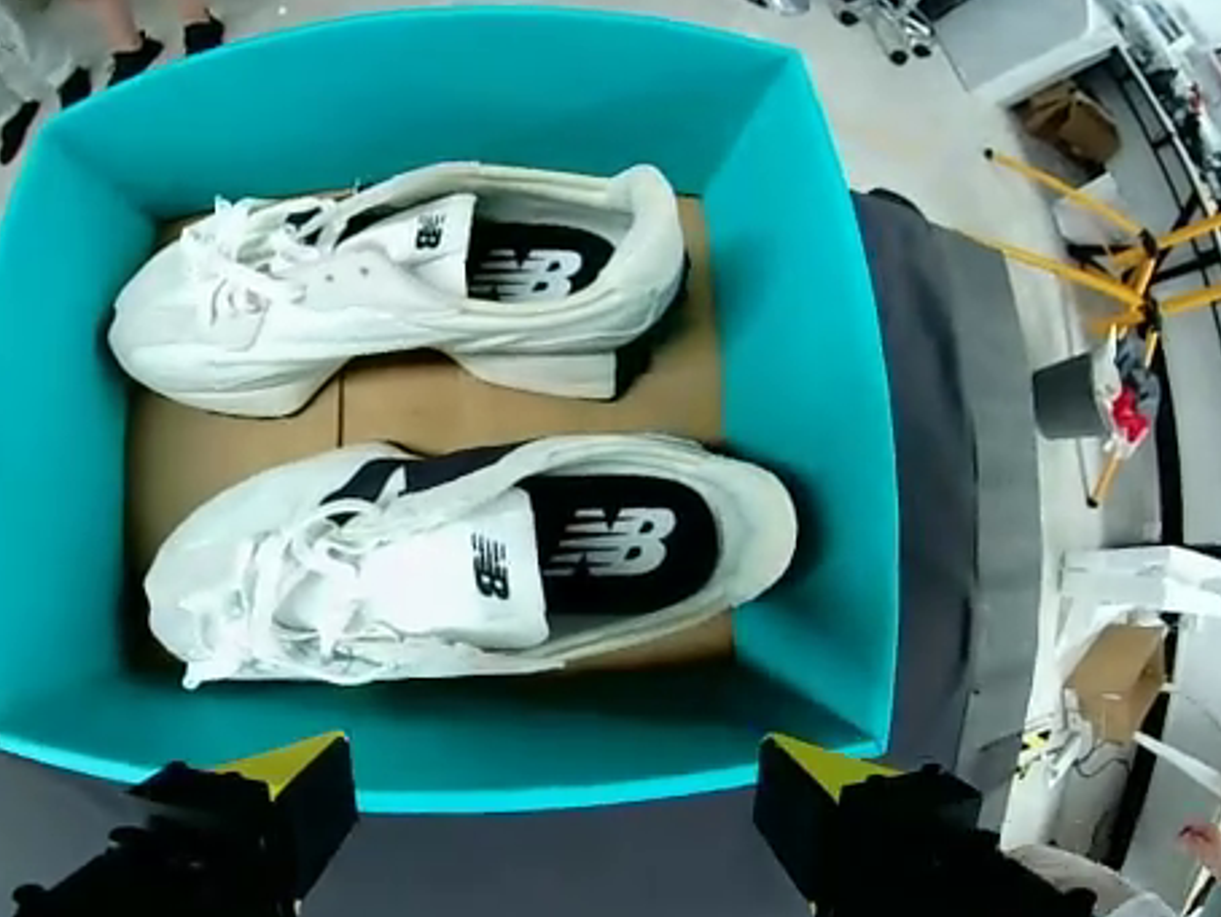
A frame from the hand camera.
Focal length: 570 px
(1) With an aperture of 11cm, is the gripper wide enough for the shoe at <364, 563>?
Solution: Yes.
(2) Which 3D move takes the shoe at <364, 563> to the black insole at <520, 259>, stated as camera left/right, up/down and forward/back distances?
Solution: 5.1cm right, 14.2cm up, 5.2cm forward.
